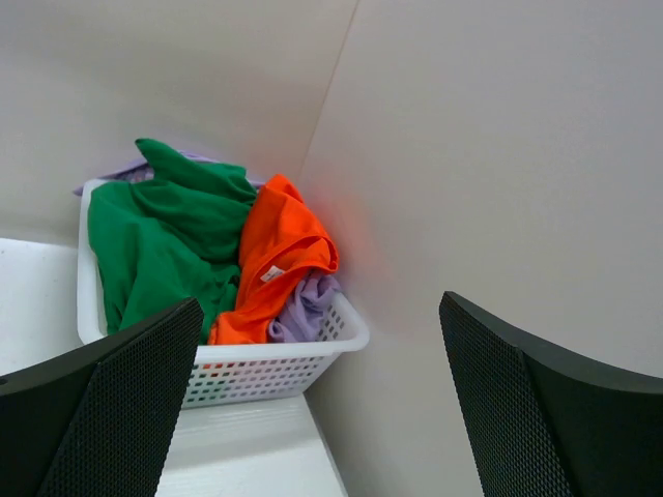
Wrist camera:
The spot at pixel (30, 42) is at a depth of 46.2 cm.
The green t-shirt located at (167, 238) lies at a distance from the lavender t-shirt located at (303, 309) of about 16.8 cm.
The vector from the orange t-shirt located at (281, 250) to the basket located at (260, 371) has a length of 14.8 cm.
